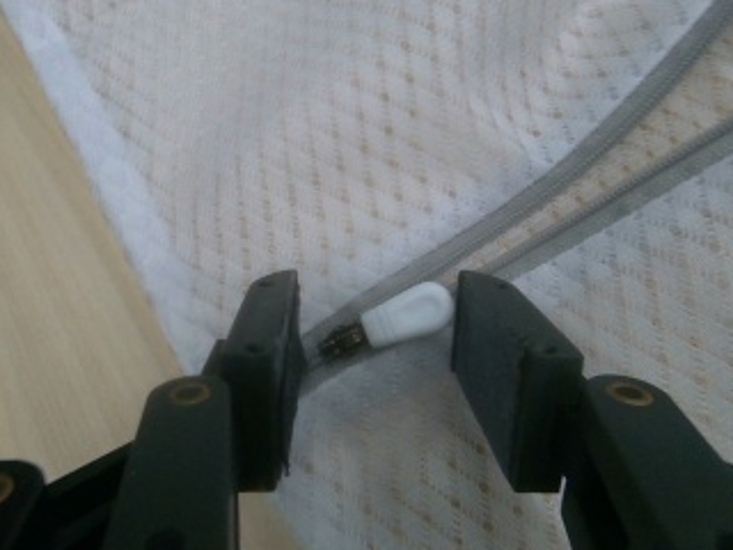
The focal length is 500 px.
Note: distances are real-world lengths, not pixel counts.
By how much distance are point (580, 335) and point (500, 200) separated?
3.6cm

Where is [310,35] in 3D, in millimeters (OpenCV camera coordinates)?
(-15, -62, 129)

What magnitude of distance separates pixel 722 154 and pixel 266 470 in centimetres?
12.3

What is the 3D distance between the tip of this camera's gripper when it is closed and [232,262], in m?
0.036

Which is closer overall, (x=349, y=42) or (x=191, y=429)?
(x=191, y=429)

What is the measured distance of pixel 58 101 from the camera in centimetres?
12.8

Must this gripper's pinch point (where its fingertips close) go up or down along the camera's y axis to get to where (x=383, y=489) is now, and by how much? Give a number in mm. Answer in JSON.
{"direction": "down", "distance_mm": 38}

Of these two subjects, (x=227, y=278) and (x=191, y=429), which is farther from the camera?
(x=227, y=278)

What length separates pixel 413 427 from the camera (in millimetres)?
111

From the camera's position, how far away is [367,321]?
0.113 metres

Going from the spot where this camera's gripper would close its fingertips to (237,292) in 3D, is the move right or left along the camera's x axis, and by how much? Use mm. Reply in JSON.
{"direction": "left", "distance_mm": 32}

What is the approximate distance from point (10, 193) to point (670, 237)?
163 millimetres

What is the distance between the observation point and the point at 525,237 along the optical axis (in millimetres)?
120

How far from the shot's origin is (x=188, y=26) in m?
0.131

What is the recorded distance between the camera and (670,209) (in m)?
0.119

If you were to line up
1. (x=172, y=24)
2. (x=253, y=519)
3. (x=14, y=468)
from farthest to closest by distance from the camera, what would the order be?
(x=172, y=24) → (x=253, y=519) → (x=14, y=468)

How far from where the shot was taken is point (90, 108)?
128 millimetres

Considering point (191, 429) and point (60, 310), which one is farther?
point (60, 310)

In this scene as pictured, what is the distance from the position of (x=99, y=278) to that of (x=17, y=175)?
0.038 meters

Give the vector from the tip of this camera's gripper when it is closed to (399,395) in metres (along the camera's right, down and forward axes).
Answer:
(0.007, 0.019, 0.000)

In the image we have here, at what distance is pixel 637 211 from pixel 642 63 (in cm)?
3.7

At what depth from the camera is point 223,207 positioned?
0.397ft

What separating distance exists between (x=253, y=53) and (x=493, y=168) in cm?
6.9

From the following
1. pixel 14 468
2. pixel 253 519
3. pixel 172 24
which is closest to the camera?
pixel 14 468

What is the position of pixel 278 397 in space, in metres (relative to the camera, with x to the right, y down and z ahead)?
(-0.013, 0.018, 0.073)

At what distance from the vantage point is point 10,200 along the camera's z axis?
0.123 metres

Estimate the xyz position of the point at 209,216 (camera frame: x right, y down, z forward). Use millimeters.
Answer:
(-39, -14, 121)
